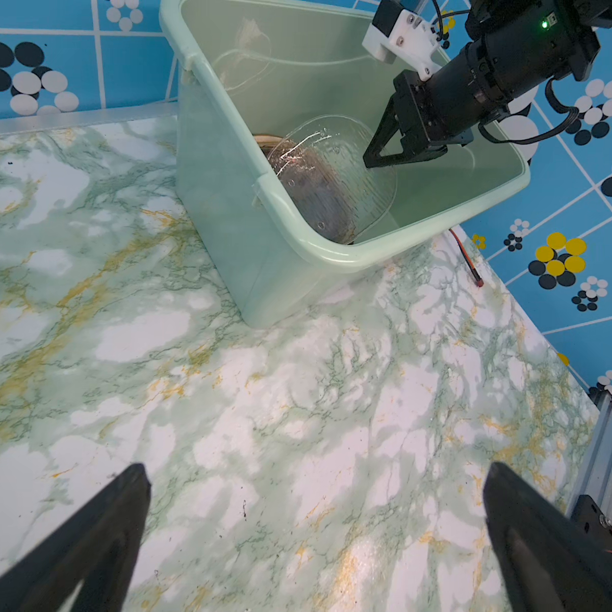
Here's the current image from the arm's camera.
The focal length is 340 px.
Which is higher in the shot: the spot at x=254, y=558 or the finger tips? the finger tips
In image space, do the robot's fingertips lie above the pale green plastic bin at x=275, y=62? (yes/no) no
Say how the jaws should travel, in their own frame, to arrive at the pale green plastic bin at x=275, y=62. left by 36 millimetres; up by 123 millimetres; forward by 355 millimetres
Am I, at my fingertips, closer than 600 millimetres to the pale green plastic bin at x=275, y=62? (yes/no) yes
